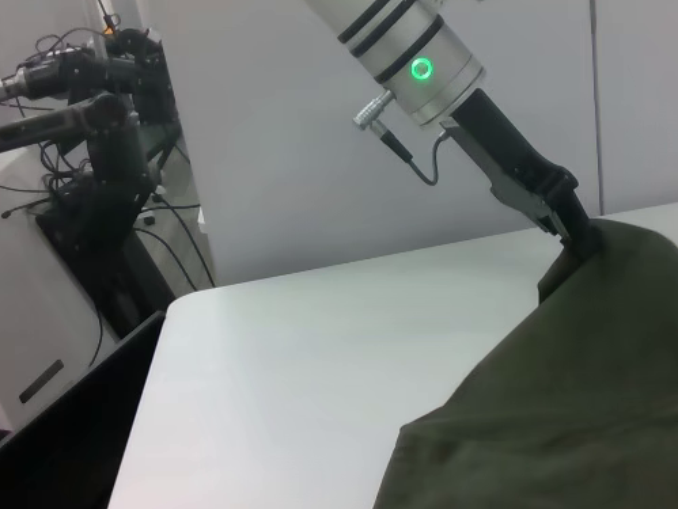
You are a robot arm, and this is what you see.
Operator: How far is it from the surface at column 628, row 178 over to the surface at column 31, row 342?
Robot: It's about 137.4 cm.
Operator: Any idea how far the surface at column 302, row 227 is from the shirt at column 608, row 401?
Robot: Around 41.4 cm, point to point.
Operator: From where this photo was taken, how far away is the surface at column 302, row 227?
Robot: 83.5 cm from the camera.
Operator: how far away is the shirt at column 608, row 401 from the camera in this shot
Robot: Estimated at 49.0 cm.
Operator: How far is the surface at column 56, row 90 located from the surface at column 360, row 266?
Robot: It's about 98.6 cm.
Operator: Depth reading at the surface at column 56, row 90?
Robot: It's roughly 155.3 cm from the lens.
Operator: Could you tell me how far apart the surface at column 171, row 147 and the surface at column 332, row 333 really are?
Robot: Straight line: 140.0 cm.
